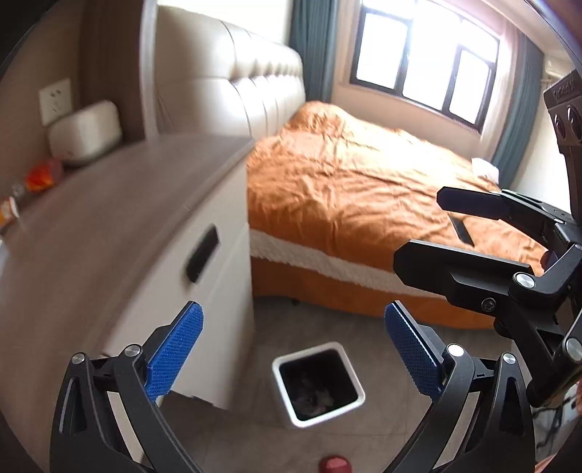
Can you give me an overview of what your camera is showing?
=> I see a bedroom with a bed that has an orange cover and a pale padded headboard, next to a window with blue-grey curtains. A long brown-topped counter with a white drawer front runs along the left, and a white bin with a dark inside sits on the floor. Black gripper parts, some with blue pads, show at the edges of the view.
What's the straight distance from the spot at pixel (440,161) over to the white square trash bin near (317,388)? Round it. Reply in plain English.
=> Best guess: 159 centimeters.
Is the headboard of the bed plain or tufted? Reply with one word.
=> Tufted
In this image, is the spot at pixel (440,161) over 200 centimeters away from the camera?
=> Nope.
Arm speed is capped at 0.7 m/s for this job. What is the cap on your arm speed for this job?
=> 0.7 m/s
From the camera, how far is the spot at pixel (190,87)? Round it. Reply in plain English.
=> It's roughly 43 centimeters from the lens.
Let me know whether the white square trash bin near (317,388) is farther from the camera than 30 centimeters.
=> Yep.
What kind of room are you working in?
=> It looks like a bedroom.
